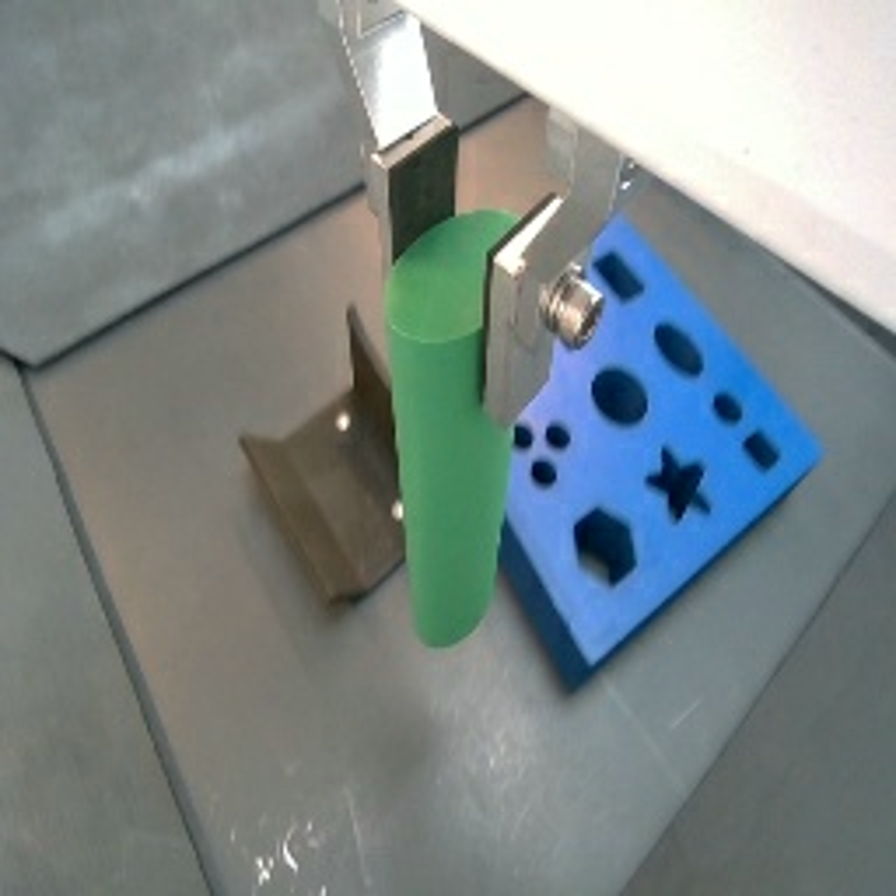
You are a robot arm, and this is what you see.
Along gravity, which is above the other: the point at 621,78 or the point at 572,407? The point at 621,78
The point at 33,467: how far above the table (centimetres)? 2 centimetres
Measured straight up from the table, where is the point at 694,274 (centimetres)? 0 centimetres
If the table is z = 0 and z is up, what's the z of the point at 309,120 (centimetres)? 5 centimetres
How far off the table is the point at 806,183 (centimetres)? 33 centimetres
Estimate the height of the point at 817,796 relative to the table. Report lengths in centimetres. 5 centimetres
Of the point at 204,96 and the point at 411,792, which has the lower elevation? The point at 411,792
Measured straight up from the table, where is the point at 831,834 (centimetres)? 6 centimetres
